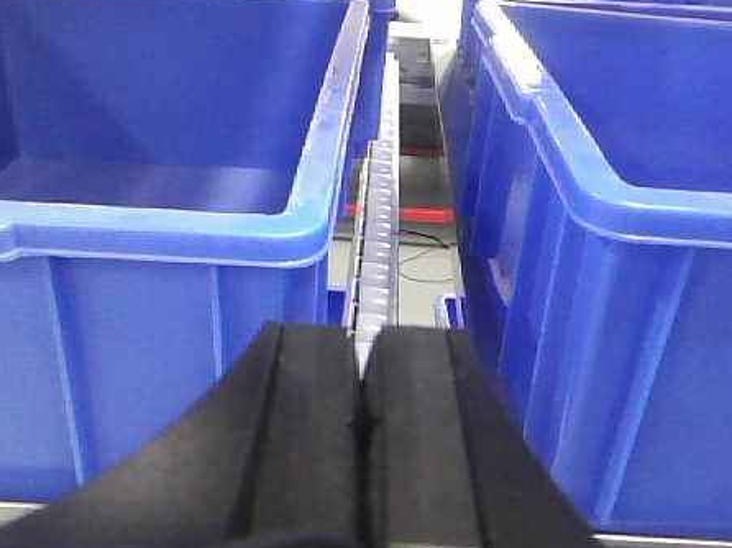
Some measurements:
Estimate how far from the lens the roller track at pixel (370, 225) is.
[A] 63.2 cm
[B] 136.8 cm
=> A
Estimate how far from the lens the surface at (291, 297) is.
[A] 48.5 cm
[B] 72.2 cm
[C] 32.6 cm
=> C
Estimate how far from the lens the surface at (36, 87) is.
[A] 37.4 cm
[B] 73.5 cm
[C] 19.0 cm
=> B
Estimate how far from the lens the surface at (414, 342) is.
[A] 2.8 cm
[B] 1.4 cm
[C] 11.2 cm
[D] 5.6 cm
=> C
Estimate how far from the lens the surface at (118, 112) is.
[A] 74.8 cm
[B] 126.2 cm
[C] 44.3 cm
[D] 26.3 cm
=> A
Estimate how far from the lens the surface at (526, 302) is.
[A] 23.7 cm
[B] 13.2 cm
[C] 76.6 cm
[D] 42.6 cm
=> D
